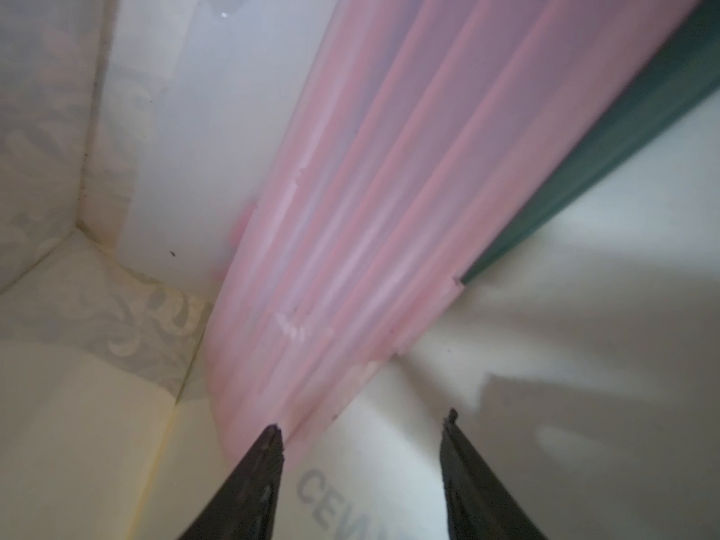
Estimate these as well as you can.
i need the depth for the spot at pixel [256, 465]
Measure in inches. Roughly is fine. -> 3
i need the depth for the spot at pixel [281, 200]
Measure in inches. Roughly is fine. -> 5
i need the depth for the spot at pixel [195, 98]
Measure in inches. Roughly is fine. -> 5
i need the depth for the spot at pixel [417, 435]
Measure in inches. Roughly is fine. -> 5
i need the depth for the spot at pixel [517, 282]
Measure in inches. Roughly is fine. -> 4
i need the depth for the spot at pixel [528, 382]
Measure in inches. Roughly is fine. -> 4
